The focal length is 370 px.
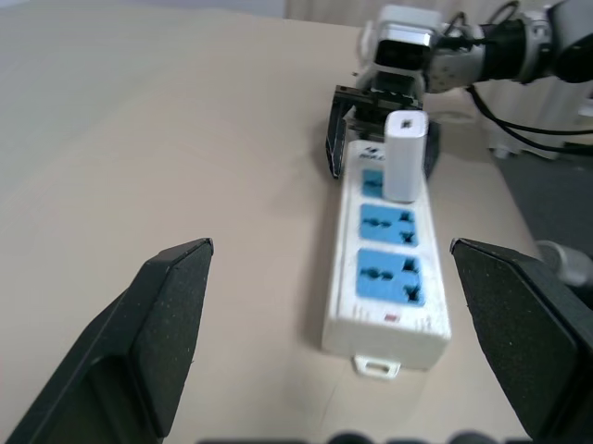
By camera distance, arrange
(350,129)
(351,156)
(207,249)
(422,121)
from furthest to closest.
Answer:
1. (350,129)
2. (351,156)
3. (422,121)
4. (207,249)

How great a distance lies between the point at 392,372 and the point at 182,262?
13.6 cm

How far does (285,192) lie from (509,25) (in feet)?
0.90

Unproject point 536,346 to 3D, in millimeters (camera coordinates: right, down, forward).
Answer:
(45, 23, 68)

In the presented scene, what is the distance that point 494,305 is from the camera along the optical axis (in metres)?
0.08

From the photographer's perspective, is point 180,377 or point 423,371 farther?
point 423,371

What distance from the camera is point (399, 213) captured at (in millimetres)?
219

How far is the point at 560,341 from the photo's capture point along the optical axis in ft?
0.20

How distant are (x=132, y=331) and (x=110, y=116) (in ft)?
1.16

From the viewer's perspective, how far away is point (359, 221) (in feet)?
0.69

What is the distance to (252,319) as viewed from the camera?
194 mm

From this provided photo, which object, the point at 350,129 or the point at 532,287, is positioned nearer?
the point at 532,287

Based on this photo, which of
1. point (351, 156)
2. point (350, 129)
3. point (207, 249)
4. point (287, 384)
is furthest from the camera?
point (350, 129)

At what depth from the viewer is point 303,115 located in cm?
37.7

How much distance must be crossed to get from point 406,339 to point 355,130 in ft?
0.70

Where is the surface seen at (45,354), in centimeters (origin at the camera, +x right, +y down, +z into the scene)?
(-12.0, 6.3, 17.1)

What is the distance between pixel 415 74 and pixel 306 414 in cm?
26.8

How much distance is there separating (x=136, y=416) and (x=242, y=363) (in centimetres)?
11.6

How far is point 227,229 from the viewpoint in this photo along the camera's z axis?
24.4 cm

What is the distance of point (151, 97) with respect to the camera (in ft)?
1.27

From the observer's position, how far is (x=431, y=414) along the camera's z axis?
0.539 ft

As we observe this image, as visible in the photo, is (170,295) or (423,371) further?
(423,371)

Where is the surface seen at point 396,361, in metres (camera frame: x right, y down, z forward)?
(0.048, 0.067, 0.177)
